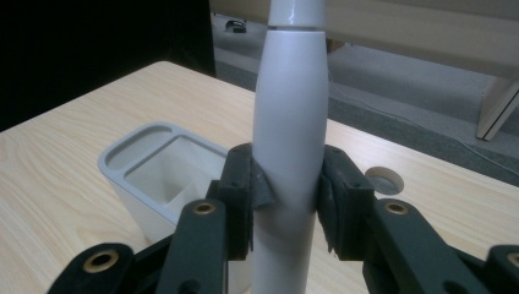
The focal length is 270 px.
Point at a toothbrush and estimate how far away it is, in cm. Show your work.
Location: (289, 141)
Edges: (252, 145), (323, 148)
Apparent size = √((323 − 252)² + (148 − 145)²) = 71 px
Real size ≈ 2.4 cm
Depth = focal length × real size ÷ apparent size = 270 × 2.4 ÷ 71 = 9.1 cm
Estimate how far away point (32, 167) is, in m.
0.377
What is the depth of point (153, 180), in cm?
27.3
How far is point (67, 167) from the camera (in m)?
0.376
